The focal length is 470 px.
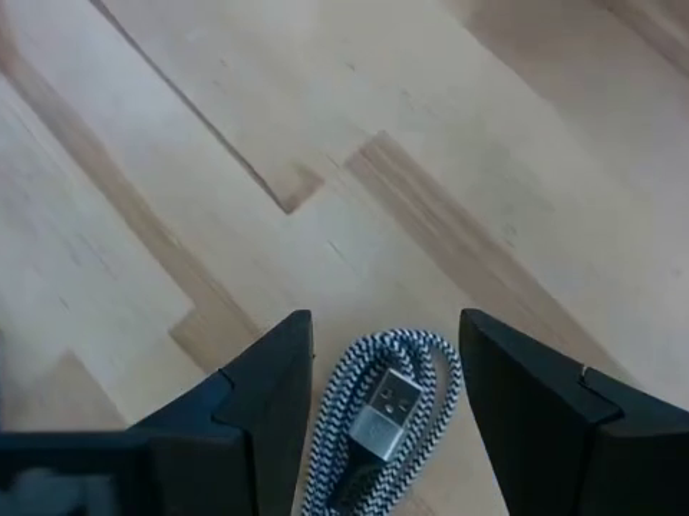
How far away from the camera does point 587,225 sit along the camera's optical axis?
0.15 m

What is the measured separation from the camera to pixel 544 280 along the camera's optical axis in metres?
0.15

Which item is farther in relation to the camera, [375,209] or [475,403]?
[375,209]

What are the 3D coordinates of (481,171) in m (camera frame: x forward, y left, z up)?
(0.153, -0.045, 0.029)

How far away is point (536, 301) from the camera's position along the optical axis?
14.8cm

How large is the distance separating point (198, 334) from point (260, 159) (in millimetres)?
63

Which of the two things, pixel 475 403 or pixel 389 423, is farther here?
pixel 389 423

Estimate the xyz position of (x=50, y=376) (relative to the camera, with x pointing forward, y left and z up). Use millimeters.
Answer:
(164, 103, -41)

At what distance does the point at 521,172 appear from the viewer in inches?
5.97

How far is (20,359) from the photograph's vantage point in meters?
0.17

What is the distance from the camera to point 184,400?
0.07 metres

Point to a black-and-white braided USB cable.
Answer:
[383, 410]

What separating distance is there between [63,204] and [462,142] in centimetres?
14.3

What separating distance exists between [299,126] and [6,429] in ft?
0.48

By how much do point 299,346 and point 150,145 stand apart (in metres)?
0.12

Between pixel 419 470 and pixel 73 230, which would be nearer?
pixel 419 470

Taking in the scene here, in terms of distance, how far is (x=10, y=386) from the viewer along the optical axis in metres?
0.17

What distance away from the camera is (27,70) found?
0.577 ft
